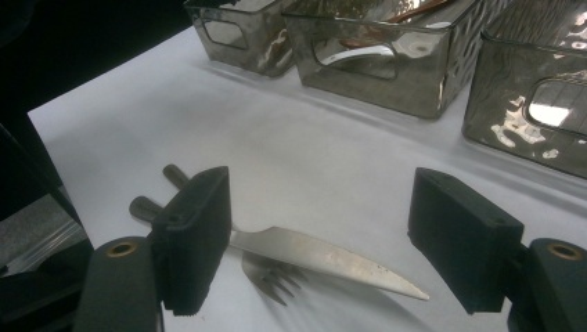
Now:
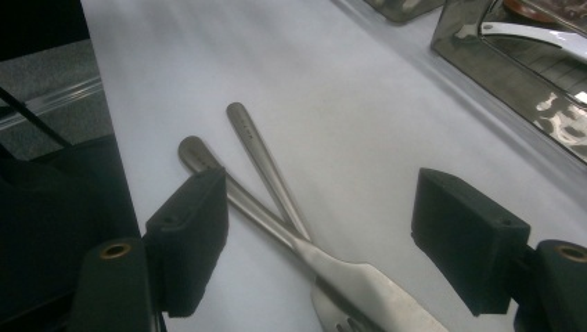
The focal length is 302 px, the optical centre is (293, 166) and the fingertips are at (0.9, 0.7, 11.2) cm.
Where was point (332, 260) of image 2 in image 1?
[249, 234]
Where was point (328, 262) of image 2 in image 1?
[246, 237]
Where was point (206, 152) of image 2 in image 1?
[153, 204]
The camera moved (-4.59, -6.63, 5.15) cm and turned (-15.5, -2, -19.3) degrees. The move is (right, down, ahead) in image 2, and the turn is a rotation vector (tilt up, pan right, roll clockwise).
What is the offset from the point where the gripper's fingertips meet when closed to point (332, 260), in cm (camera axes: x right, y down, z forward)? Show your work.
Same point in image 1: (249, 234)
Lens distortion: small
Without the rotation = (249, 234) rotated by (15.5, 2, 19.3) degrees = (254, 136)
Shift in y = 136 - 260 = -124 px
Pixels from centre = 136 - 166 = -30 px
Depth = (focal length * move down - pixels from centre * move ahead) / shift = (302 * (-6.63) - (-30) * 5.15) / (-124) = (-2002.26 - (-154.5)) / (-124) = -1847.76 / (-124) = 14.9 cm
Right of the camera = (x - centre x) * depth / focal length = (332 - 293) * 14.9 / 302 = 1.9 cm
Down from the camera = (y - centre y) * depth / focal length = (260 - 166) * 14.9 / 302 = 4.6 cm
From the fingertips = (right, down, depth) - fingertips = (1.9, 4.6, 14.9) - (0.9, 0.7, 11.2) = (1.0, 3.9, 3.7) cm
Between the fingers? no
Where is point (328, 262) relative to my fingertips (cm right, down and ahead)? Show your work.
Same point in image 1: (246, 237)
Lens distortion: small
Without the rotation = (246, 237) rotated by (15.5, 2, 19.3) degrees = (251, 138)
Shift in y = 138 - 262 = -124 px
Pixels from centre = 138 - 166 = -28 px
Depth = (focal length * move down - pixels from centre * move ahead) / shift = (302 * (-6.63) - (-28) * 5.15) / (-124) = (-2002.26 - (-144.2)) / (-124) = -1858.06 / (-124) = 15.0 cm
Right of the camera = (x - centre x) * depth / focal length = (328 - 293) * 15.0 / 302 = 1.7 cm
Down from the camera = (y - centre y) * depth / focal length = (262 - 166) * 15.0 / 302 = 4.8 cm
From the fingertips = (right, down, depth) - fingertips = (1.7, 4.8, 15.0) - (0.9, 0.7, 11.2) = (0.8, 4.1, 3.8) cm
Between the fingers? no
